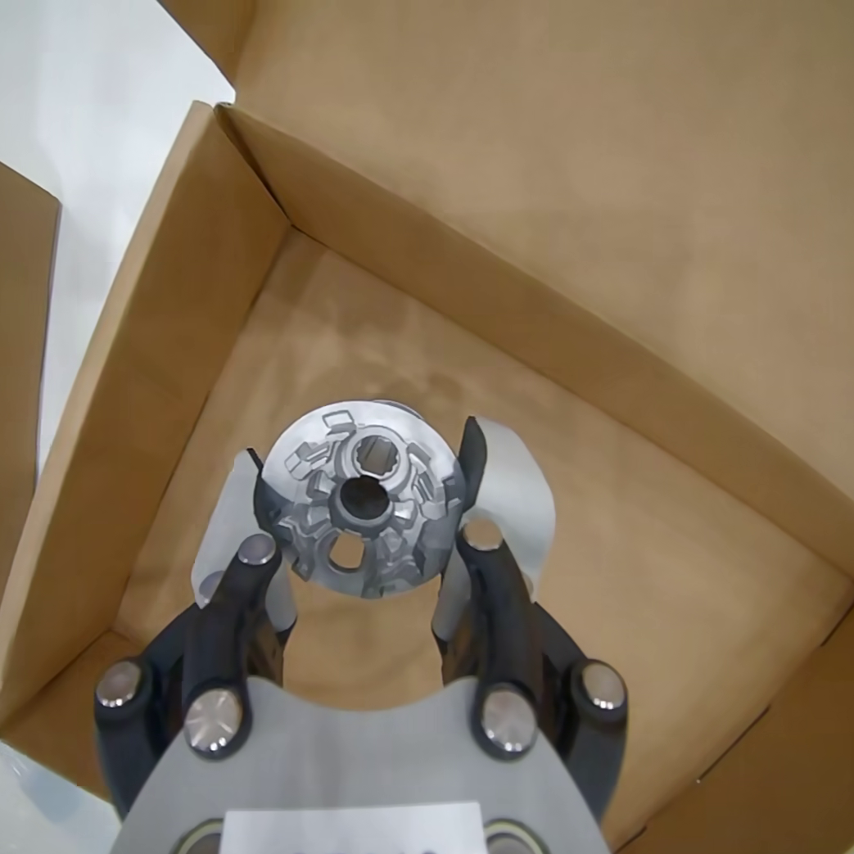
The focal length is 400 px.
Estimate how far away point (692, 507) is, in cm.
17.7
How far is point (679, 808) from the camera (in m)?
0.183
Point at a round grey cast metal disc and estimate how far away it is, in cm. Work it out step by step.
Position in the image: (363, 469)
Edge pixels: (335, 404), (398, 592)
Apparent span = √((398 - 335)² + (592 - 404)²) = 198 px
True span ≈ 5.5 cm
Distance from the camera = focal length · true span / apparent span = 400 · 5.5 / 198 = 11.1 cm
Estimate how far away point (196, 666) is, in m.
0.064
